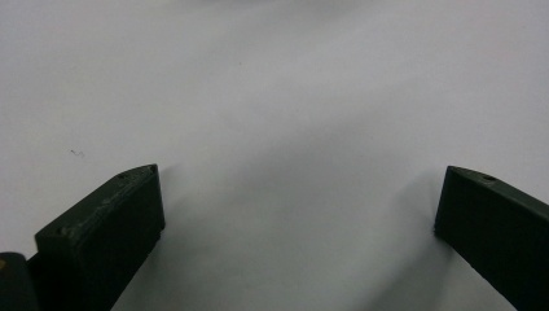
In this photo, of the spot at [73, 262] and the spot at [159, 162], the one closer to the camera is the spot at [73, 262].
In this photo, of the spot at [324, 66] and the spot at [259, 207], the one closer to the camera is the spot at [259, 207].
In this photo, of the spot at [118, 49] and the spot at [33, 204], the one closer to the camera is the spot at [33, 204].
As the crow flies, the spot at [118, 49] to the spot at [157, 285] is 0.112 m.
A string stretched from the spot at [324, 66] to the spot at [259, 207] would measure 0.073 m.
